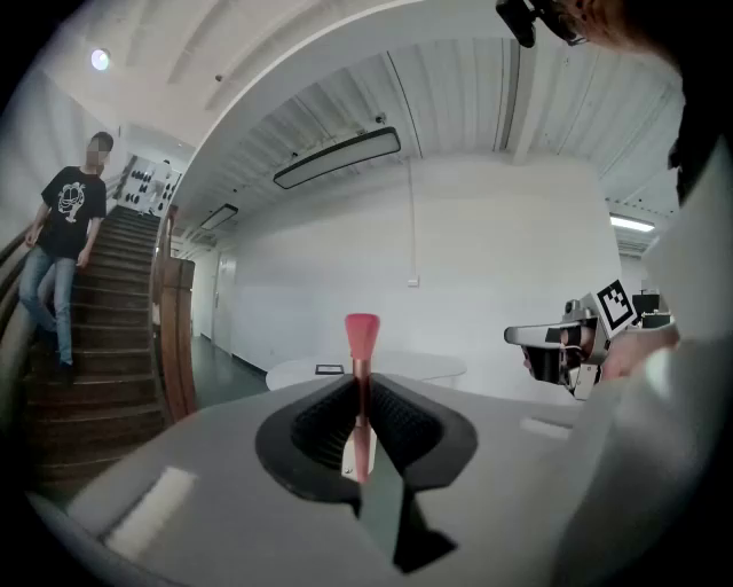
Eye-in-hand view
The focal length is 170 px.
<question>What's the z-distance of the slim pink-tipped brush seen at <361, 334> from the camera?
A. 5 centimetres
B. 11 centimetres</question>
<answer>B</answer>
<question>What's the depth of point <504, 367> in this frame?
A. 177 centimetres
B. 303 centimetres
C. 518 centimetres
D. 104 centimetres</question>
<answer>D</answer>
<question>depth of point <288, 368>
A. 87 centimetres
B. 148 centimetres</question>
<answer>A</answer>
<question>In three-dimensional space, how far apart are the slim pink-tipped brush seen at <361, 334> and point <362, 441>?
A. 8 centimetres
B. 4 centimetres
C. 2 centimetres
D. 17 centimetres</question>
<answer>A</answer>
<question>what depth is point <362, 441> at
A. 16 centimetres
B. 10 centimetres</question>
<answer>B</answer>
